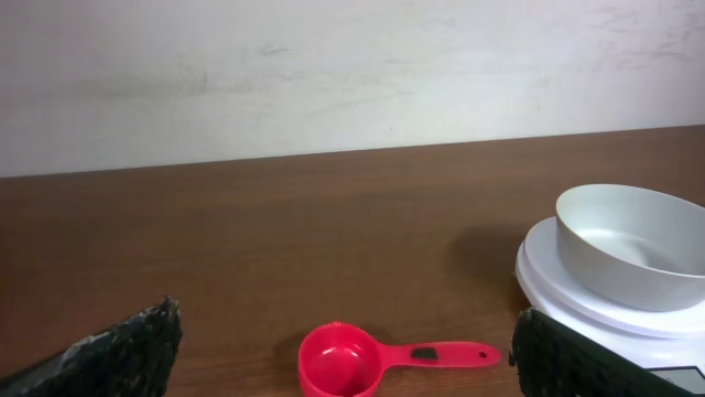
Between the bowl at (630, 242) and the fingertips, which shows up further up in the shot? the bowl at (630, 242)
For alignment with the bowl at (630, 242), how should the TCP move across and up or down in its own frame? right by 247 millimeters and down by 101 millimeters
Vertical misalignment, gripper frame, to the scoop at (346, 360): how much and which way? down by 149 millimeters
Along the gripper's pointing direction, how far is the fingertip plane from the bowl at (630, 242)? approximately 196 millimeters
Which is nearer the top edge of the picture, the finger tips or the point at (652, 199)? the point at (652, 199)
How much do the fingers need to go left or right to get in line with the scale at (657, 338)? right by 217 millimeters
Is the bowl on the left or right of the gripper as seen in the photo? right
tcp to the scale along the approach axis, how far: approximately 113 millimeters
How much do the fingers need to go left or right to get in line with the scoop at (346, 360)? left by 4 millimeters
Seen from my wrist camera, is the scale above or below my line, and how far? down by 127 millimeters
